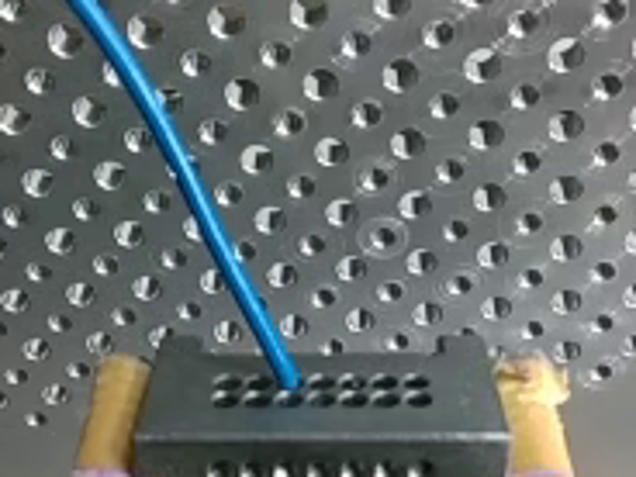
Given the spot at (1, 278) and the dark connector seen at (326, 423), the farther one from the lens is the spot at (1, 278).
Given the spot at (368, 119) and the spot at (589, 378), the farther one from the lens is the spot at (589, 378).
Given the spot at (81, 350) and the spot at (216, 143), the farther one from the lens is the spot at (81, 350).
The spot at (430, 115) has a depth from the camera of 26.3 centimetres.
The range from the camera to the spot at (378, 233) is 29.1 centimetres.
The Euclidean distance from the spot at (1, 278) to the dark connector seen at (326, 423) measures 21.5 centimetres.
